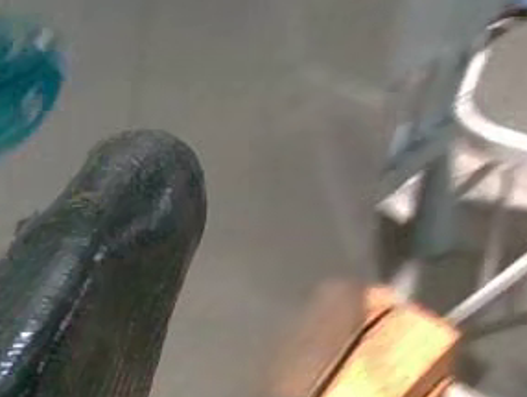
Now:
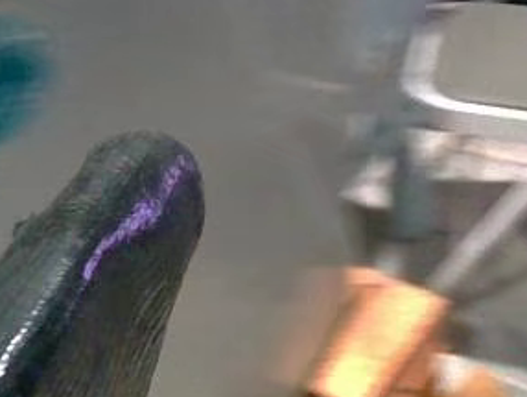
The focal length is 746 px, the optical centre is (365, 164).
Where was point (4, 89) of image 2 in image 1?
[6, 94]
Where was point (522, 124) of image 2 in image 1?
out of view
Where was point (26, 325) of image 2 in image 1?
on the gripper
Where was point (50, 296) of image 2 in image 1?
on the gripper
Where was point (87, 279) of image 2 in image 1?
on the gripper
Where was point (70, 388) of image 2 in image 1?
on the gripper
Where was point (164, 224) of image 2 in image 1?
on the gripper
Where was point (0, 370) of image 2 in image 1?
on the gripper
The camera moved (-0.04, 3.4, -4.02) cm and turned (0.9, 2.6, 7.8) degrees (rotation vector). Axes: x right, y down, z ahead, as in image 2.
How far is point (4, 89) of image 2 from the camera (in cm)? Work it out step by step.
Same point in image 1: (6, 94)
Lens distortion: small
Without the rotation = (6, 94) rotated by (-0.9, -2.6, -7.8) degrees = (-42, 157)
Parallax in y = 157 - 89 = 68 px
Pixels from centre = 157 - 164 = -7 px
Depth = (focal length * move down - pixels from centre * move ahead) / parallax = (746 * 3.4 - (-7) * (-4.02)) / 68 = (2536.4 - 28.14) / 68 = 2508.26 / 68 = 36.9 cm
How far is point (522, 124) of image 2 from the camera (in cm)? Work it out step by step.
Same point in image 1: out of view, so can't triangulate
Estimated depth: about 93.4 cm
